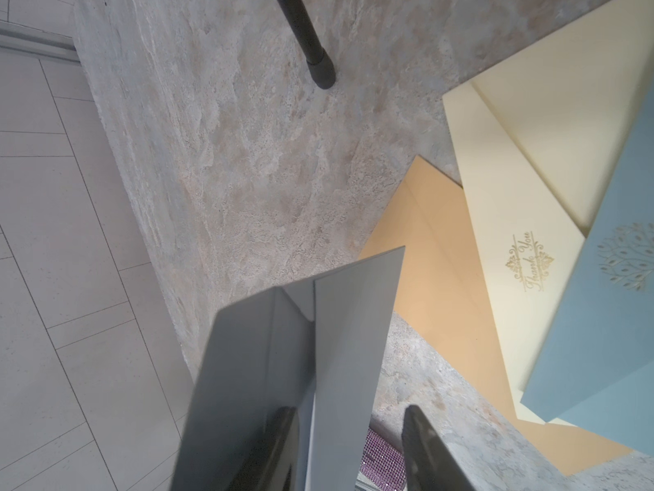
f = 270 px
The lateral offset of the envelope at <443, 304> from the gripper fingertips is 3 in right.
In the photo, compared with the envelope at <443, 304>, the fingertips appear lower.
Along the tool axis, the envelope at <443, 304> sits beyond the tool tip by 5 in.
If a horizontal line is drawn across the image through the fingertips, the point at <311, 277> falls above it.
